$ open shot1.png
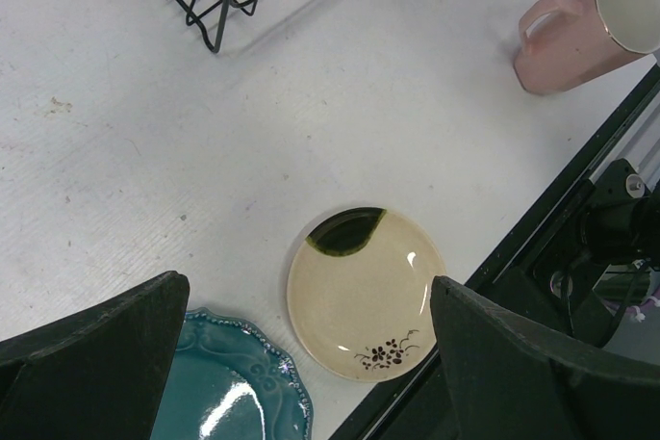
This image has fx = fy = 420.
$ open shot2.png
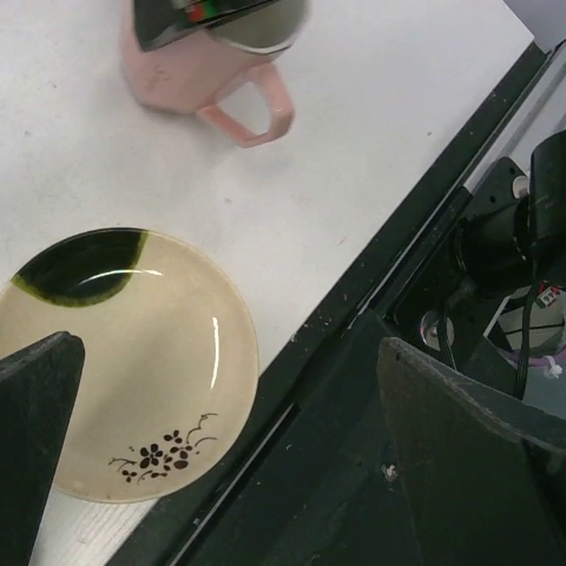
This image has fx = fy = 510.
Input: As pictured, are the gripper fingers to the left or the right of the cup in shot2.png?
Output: right
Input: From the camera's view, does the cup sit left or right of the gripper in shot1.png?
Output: right
